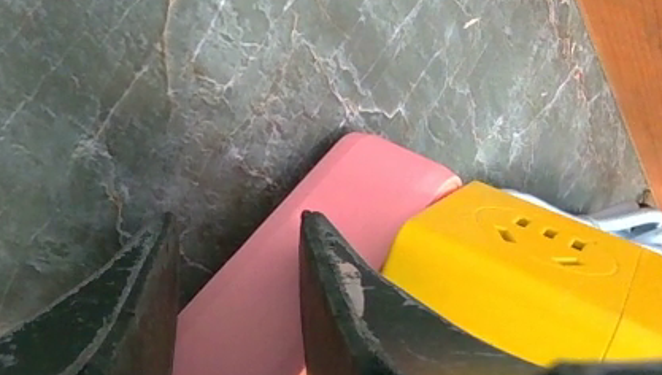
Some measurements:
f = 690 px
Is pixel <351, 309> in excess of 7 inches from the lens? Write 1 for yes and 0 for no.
0
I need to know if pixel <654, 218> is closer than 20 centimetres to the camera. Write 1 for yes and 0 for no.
0
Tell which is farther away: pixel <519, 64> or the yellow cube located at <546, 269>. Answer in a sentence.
Of pixel <519, 64> and the yellow cube located at <546, 269>, the more distant from the viewpoint is pixel <519, 64>.
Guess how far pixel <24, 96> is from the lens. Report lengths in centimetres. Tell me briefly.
The range from the camera to pixel <24, 96> is 11 centimetres.
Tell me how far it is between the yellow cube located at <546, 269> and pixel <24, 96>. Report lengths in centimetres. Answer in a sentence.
The distance of the yellow cube located at <546, 269> from pixel <24, 96> is about 11 centimetres.
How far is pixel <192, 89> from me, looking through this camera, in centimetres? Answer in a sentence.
From where the picture was taken, pixel <192, 89> is about 14 centimetres away.
